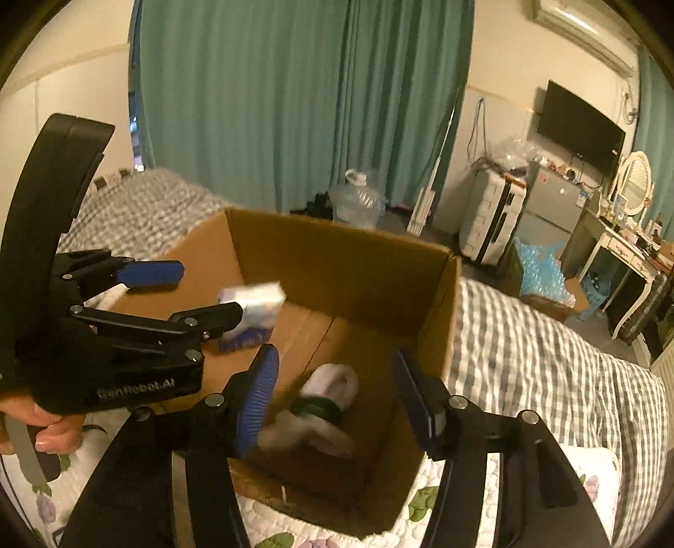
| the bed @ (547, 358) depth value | 9.7 in. |
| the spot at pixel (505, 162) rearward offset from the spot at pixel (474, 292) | 33.2 in. |
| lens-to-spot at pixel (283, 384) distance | 8.5 in. |
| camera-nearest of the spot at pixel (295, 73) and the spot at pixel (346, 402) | The spot at pixel (346, 402). |
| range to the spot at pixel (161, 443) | 2.1 in. |
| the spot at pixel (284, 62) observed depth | 39.8 in. |
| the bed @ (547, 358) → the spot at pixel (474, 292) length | 5.6 in. |
